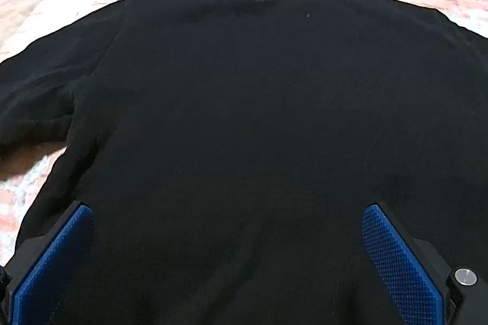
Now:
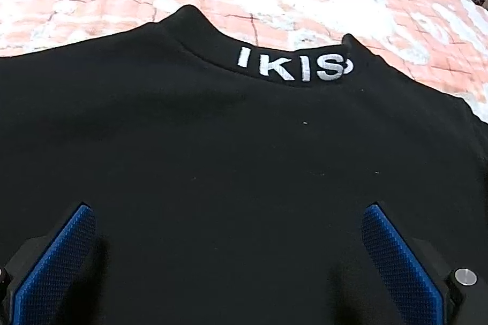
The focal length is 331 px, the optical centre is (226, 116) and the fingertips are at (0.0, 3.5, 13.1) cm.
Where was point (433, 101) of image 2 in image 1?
[410, 10]
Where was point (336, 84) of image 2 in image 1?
out of view
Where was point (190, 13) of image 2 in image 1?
out of view
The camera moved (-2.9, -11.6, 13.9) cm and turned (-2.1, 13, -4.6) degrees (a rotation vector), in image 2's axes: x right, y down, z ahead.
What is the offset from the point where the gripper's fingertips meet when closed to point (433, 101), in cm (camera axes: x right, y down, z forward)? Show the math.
In image 1: (410, 10)
Lens distortion: large, but it has little effect on this depth
Corrected for the turn = (410, 10) rotated by (2.1, -13, 4.6) degrees = (330, 18)
Parallax in x = 330 - 433 = -103 px
Pixels from centre = 330 - 226 = 104 px
Depth = (focal length * move right - pixels from centre * move ahead) / parallax = (331 * (-2.9) - 104 * 13.9) / (-103) = (-959.9 - 1445.6) / (-103) = -2405.5 / (-103) = 23.4 cm
Right of the camera ~ 17.1 cm
Down from the camera ~ -1.2 cm
From the fingertips = (right, down, depth) - fingertips = (17.1, -1.2, 23.4) - (0.0, 3.5, 13.1) = (17.1, -4.7, 10.3) cm
Is that point where the fingertips would close? no
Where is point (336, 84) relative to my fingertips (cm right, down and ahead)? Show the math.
In image 1: out of view, so can't triangulate
Depth ~ 21.7 cm
Right of the camera ~ 7.5 cm
Down from the camera ~ -2.2 cm
From the fingertips = (right, down, depth) - fingertips = (7.5, -2.2, 21.7) - (0.0, 3.5, 13.1) = (7.5, -5.7, 8.6) cm
Is that point where the fingertips would close? no
